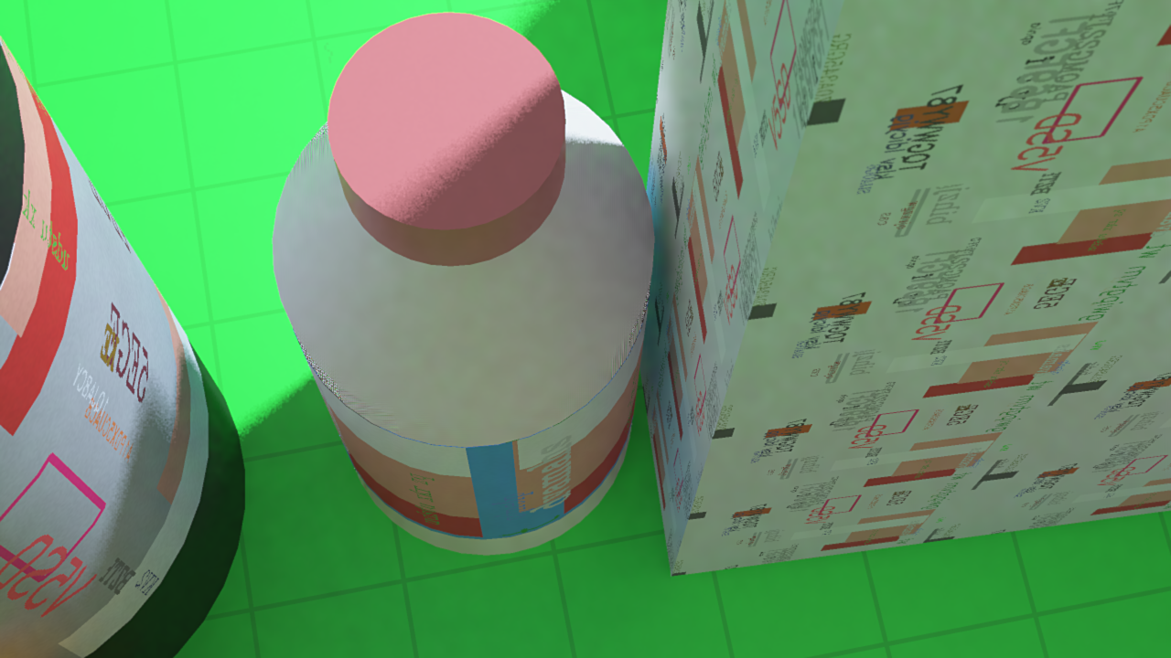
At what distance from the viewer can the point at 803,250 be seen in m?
0.188

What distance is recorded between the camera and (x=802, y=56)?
6.11 inches

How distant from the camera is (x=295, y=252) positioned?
26.4cm

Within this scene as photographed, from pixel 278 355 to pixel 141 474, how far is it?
0.090m

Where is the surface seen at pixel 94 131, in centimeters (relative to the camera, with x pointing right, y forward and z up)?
(-10.1, 38.1, 4.1)

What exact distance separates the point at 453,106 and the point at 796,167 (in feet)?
0.254

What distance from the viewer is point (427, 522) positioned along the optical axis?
0.334m

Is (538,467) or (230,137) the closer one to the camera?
(538,467)

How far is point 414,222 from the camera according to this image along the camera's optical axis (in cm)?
22.8

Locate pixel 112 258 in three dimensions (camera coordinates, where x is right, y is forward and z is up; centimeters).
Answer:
(-6.5, 25.6, 1.0)

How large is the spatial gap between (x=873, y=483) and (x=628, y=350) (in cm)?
4.9

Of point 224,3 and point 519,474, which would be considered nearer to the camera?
point 519,474

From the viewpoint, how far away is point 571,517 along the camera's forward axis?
1.141ft

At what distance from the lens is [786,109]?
16.6 centimetres

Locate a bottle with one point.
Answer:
(468,283)

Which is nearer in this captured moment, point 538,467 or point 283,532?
point 538,467

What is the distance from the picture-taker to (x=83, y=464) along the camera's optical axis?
0.830ft

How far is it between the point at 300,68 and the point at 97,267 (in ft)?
0.491
